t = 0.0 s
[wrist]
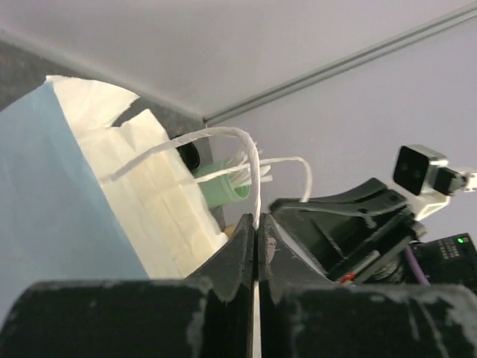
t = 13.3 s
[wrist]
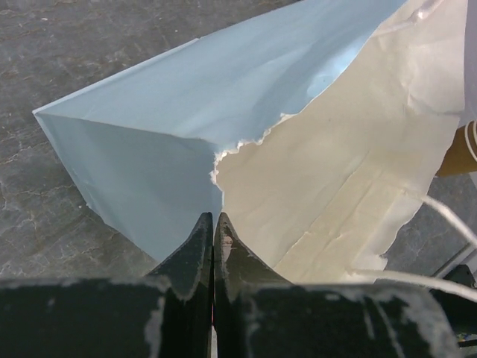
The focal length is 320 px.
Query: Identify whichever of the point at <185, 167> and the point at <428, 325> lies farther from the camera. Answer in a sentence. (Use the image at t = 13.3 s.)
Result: It's the point at <185, 167>.
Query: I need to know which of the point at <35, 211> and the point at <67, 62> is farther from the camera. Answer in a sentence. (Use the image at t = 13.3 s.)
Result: I think the point at <67, 62>.
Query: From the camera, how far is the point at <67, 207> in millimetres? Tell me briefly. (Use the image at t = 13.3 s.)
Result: Maybe 315 mm.
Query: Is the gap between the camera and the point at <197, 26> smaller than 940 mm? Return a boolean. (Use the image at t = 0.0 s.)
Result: True
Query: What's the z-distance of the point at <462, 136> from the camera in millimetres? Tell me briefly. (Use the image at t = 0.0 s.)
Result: 723 mm.
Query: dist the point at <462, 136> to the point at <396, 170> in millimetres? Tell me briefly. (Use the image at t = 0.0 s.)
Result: Straight line: 547 mm.
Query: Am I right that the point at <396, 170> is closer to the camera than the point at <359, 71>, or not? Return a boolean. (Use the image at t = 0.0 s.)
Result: True
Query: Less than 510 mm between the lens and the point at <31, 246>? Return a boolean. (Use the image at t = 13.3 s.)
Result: True
